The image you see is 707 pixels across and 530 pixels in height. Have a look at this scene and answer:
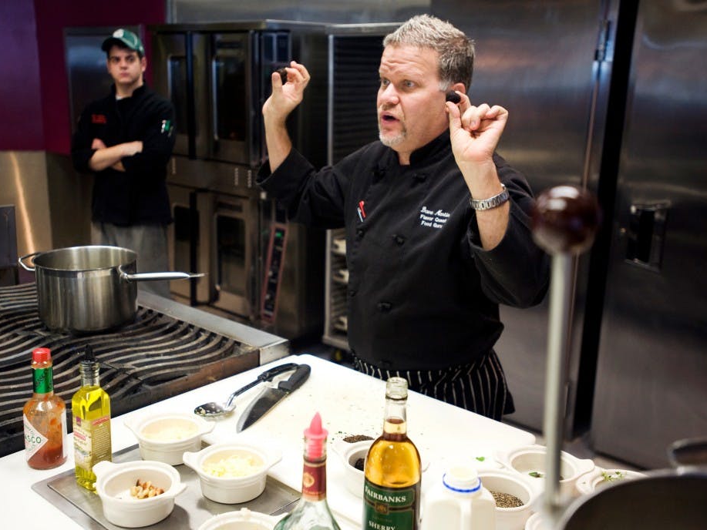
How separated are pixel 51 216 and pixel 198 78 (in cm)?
218

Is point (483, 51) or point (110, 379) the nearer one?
point (110, 379)

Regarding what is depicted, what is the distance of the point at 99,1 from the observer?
5.33m

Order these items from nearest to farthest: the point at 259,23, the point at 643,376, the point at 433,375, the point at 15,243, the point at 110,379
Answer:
1. the point at 110,379
2. the point at 433,375
3. the point at 15,243
4. the point at 643,376
5. the point at 259,23

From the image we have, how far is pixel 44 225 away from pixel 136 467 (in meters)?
4.95

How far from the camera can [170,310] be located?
2.12 meters

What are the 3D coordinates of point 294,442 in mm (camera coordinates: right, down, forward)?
(-118, 358, 1422)

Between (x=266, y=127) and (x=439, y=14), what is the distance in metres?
1.61

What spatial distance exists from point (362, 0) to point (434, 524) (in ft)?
12.5

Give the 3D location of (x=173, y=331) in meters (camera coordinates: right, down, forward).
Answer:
(-0.50, 0.19, 1.96)

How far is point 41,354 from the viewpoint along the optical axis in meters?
1.20

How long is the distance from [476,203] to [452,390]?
65cm

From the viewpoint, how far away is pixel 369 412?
61.5 inches

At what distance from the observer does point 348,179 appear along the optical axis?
87.0 inches

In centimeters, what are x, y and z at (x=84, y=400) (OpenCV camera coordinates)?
(-47, 23, 122)

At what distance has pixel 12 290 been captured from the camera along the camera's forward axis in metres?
2.27

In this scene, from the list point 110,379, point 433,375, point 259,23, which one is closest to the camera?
point 110,379

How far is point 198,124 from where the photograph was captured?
4.28 meters

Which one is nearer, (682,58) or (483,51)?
(682,58)

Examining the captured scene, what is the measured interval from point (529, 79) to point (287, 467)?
2296 mm

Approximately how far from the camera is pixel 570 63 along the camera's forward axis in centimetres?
295

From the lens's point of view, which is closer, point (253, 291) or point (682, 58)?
point (682, 58)

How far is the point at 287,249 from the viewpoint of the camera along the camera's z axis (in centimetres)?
414
